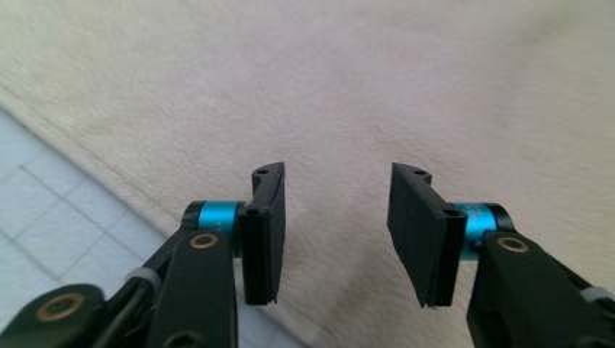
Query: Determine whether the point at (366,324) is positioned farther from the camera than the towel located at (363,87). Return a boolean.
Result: false
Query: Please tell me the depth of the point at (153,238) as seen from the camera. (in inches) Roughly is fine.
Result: 5in
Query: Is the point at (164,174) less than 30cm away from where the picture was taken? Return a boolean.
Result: true
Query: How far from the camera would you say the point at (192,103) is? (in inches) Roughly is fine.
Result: 6in
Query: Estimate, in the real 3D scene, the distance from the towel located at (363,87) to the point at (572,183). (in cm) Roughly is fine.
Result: 10cm
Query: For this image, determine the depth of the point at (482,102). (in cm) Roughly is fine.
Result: 16cm
